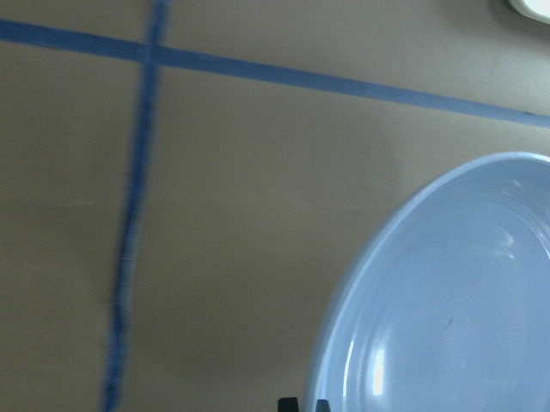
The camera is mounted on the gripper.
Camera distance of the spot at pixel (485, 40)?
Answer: 30.0 cm
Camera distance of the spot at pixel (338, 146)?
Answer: 25.9 cm
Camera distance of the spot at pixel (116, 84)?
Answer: 20.2 cm
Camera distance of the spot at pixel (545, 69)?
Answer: 33.2 cm
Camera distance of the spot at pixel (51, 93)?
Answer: 19.1 cm
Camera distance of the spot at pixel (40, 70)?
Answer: 18.8 cm
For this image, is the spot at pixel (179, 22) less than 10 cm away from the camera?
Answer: No
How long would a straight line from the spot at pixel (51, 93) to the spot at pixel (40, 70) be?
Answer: 1.1 cm
